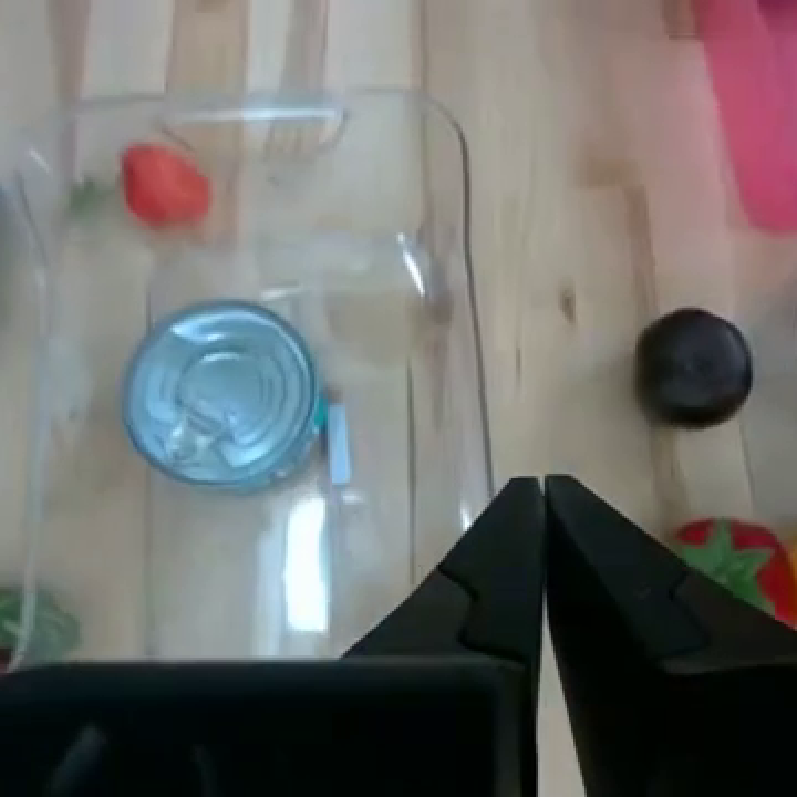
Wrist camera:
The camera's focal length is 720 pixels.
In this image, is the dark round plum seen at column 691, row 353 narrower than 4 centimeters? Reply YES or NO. NO.
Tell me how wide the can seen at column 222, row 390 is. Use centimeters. 8.5 centimeters.
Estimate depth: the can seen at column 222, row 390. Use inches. 12.6 inches.
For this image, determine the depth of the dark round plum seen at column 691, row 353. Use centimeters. 32.7 centimeters.
